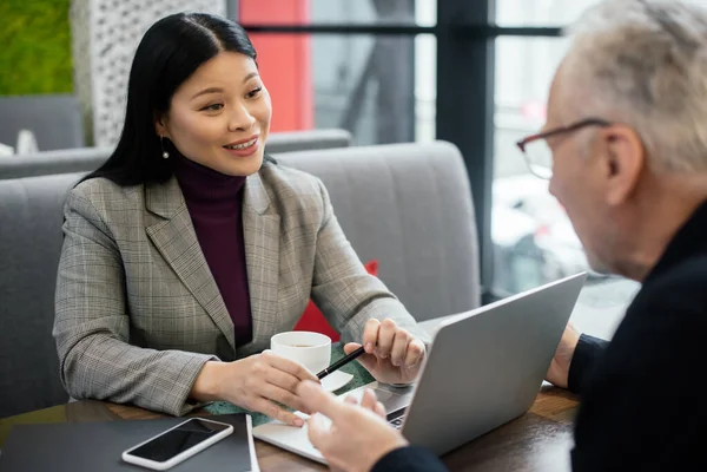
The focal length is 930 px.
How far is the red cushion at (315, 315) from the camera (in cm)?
202.5
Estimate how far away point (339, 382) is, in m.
1.40
